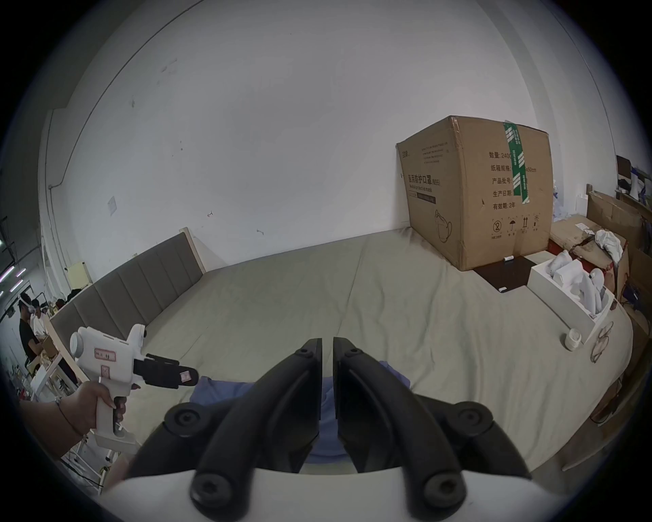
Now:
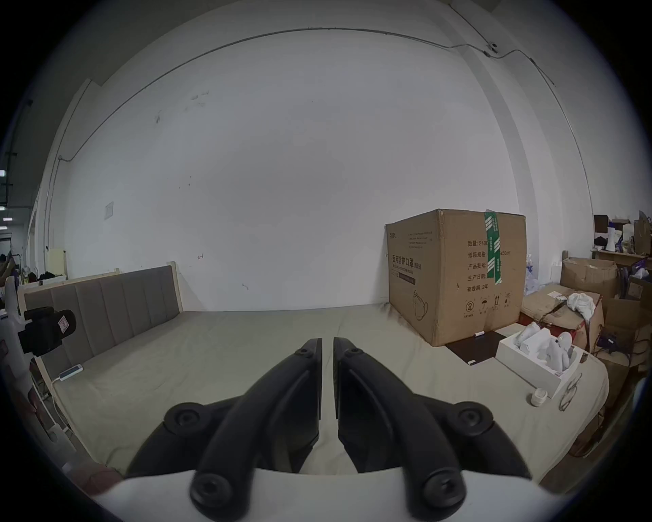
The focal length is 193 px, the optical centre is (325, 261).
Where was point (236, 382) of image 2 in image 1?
[258, 329]
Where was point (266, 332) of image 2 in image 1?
[286, 272]
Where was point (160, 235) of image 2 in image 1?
[167, 207]
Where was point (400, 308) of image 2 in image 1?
[423, 230]
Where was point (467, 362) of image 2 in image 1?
[497, 289]
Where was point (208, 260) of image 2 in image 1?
[218, 216]
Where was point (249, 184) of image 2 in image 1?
[242, 129]
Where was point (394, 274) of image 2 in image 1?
[412, 195]
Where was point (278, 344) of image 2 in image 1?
[299, 282]
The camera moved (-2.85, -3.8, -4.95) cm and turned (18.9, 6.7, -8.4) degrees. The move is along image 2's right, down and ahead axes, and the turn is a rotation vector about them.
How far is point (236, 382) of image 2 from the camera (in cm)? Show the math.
Match in image 1: (258, 329)
Lens distortion: too large to triangulate
Depth ≈ 47.5 cm
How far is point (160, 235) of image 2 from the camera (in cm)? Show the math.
Match in image 1: (167, 207)
Lens distortion: too large to triangulate
Depth ≈ 115.1 cm
